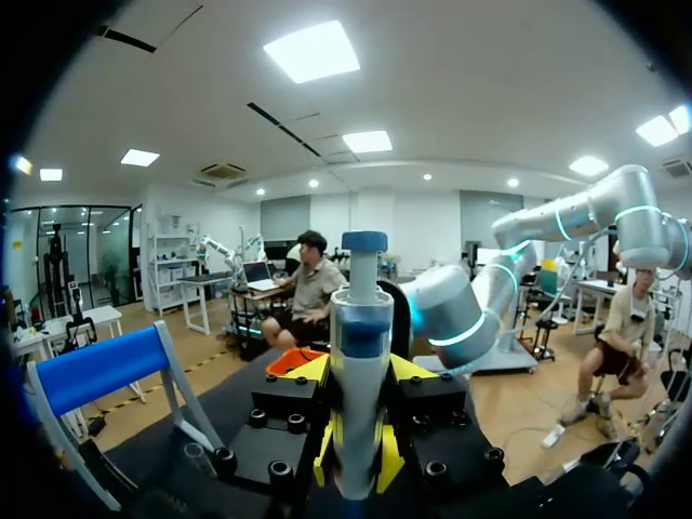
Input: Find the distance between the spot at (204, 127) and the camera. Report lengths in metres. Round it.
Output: Close to 1.85 m.
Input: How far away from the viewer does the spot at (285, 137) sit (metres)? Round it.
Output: Estimated at 2.59 m.
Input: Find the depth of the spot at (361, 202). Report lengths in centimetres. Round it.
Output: About 521 cm.
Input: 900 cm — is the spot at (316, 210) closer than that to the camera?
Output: Yes
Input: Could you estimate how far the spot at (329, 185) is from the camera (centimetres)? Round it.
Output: It's about 479 cm away.
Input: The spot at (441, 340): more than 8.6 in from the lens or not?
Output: Yes
